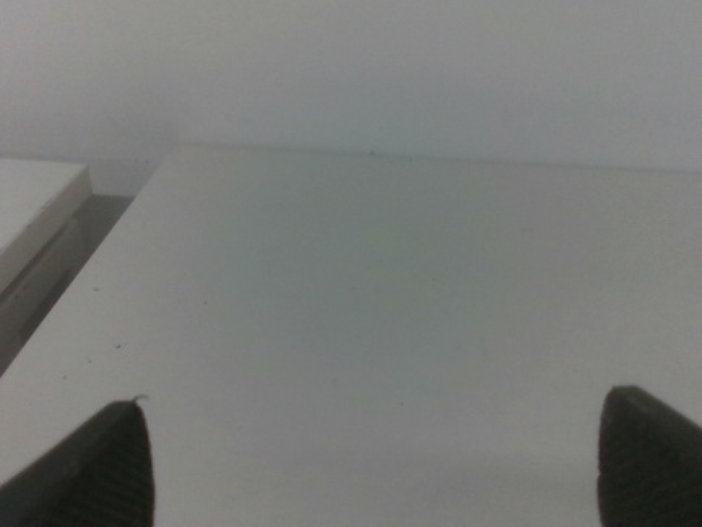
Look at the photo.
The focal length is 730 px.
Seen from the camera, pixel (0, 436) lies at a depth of 332 millimetres.
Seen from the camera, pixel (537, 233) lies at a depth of 508 millimetres.
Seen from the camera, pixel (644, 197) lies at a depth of 560 millimetres.
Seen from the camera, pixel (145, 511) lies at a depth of 114 millimetres.
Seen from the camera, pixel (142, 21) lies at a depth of 580 millimetres.
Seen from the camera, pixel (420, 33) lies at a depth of 567 millimetres.
